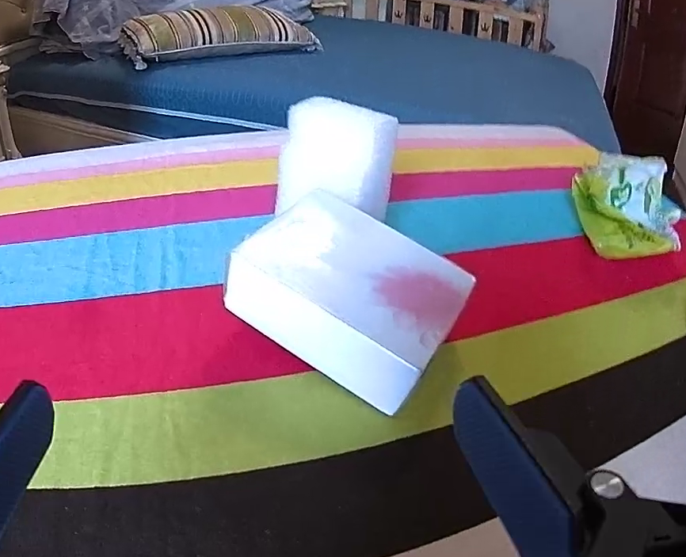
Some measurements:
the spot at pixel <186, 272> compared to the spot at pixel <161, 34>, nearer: the spot at pixel <186, 272>
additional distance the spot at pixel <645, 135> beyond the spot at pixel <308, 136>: 303cm
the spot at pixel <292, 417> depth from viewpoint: 19cm
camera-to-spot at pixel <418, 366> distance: 17cm
